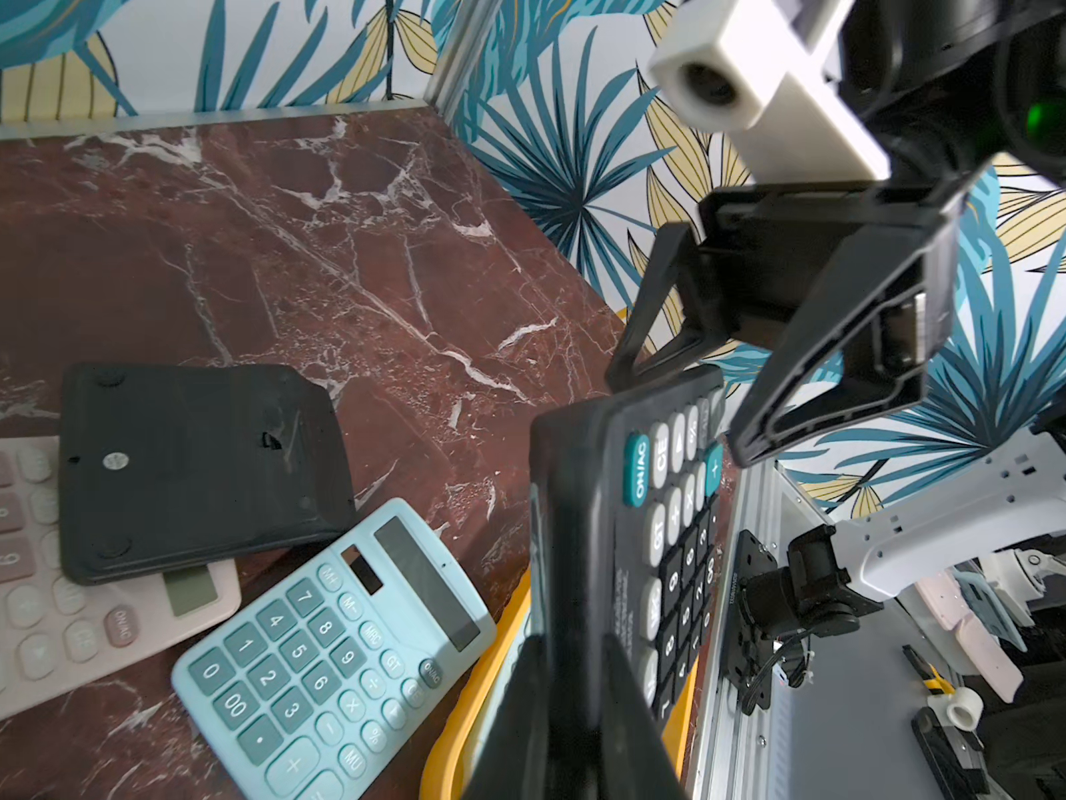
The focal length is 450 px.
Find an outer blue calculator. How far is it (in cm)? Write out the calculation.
Location: (311, 685)
Edge pixels: (280, 583), (400, 746)
Apparent size = sqrt((400 - 280)^2 + (746 - 583)^2) = 202 px
Physical size ≈ 11.8 cm
Depth = focal length * physical size / apparent size = 450 * 11.8 / 202 = 26.3 cm
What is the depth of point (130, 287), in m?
0.317
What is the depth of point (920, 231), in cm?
13.4
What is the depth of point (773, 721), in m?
0.491
